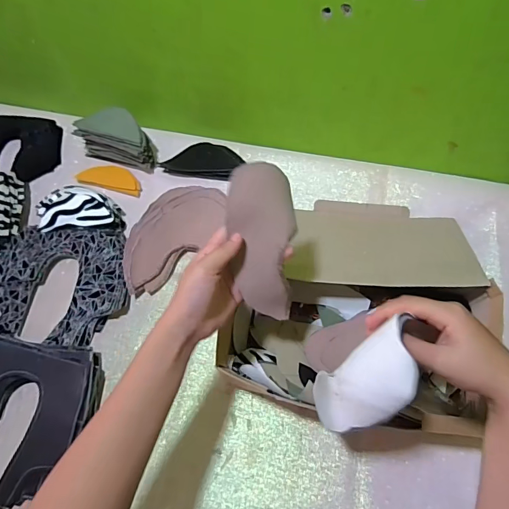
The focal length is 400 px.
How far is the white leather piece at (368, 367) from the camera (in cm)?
35.9
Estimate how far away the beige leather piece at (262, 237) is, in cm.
42.9
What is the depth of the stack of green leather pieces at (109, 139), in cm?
68.5
